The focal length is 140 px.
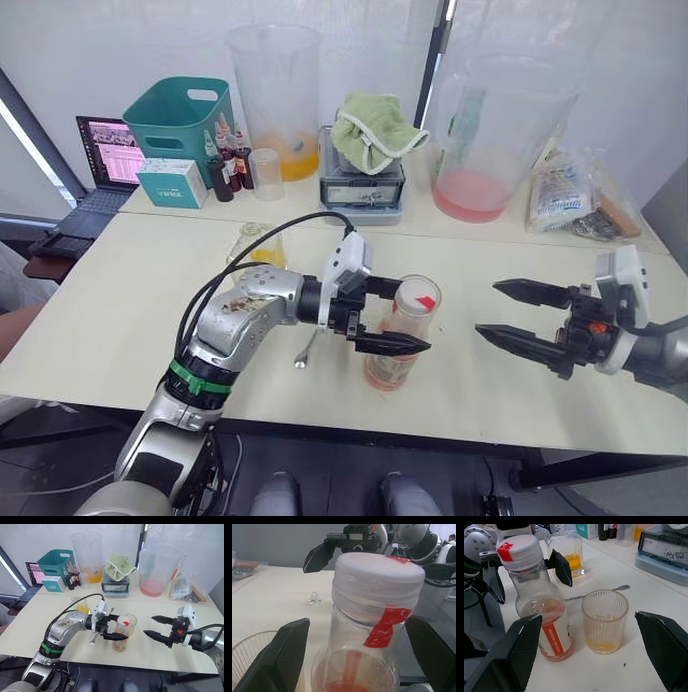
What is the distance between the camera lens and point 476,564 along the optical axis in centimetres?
25.9

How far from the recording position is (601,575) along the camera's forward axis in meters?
0.421

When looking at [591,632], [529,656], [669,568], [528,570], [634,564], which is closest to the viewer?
[529,656]

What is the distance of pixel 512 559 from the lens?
120 mm

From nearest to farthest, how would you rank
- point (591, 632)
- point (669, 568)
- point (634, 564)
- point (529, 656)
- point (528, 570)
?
point (529, 656)
point (528, 570)
point (591, 632)
point (669, 568)
point (634, 564)

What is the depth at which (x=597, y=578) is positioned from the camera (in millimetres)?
413

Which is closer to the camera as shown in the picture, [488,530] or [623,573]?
[488,530]

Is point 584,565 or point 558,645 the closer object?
point 558,645

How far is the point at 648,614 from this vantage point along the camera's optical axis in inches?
3.48

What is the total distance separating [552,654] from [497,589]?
0.445 feet

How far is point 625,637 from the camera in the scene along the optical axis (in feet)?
0.872

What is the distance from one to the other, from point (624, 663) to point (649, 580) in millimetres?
256

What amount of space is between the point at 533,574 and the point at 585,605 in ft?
0.338

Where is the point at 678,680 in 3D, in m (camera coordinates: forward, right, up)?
(0.063, 0.047, -0.034)

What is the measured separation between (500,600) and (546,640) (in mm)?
87

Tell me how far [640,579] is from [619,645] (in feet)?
0.737

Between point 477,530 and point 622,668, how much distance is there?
323 millimetres

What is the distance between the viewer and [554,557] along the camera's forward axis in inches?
7.67

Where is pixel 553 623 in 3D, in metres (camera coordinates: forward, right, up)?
(0.178, -0.029, -0.023)

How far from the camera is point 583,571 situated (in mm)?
428

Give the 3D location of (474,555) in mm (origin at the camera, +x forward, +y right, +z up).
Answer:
(238, -177, 87)

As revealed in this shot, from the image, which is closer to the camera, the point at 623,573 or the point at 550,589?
the point at 550,589

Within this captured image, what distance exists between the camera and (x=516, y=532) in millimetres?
186
